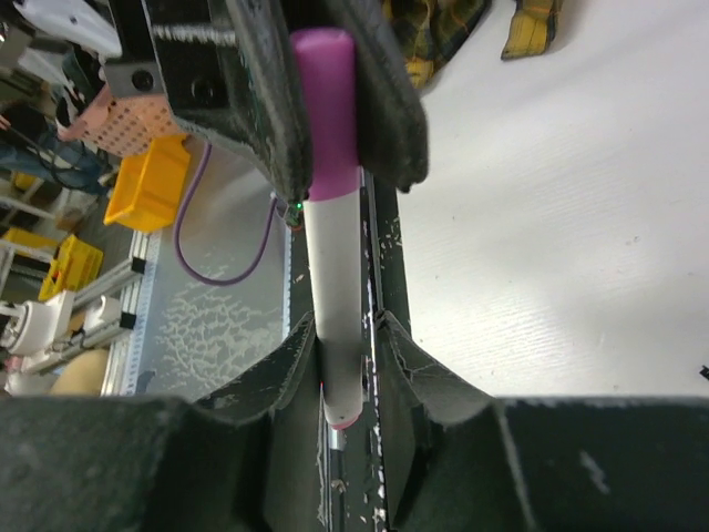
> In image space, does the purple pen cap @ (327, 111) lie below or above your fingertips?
Above.
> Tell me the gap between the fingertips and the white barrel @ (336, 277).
5.0 cm.
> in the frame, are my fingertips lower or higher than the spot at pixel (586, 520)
Higher.
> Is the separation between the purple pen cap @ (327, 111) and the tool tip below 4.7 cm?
No.
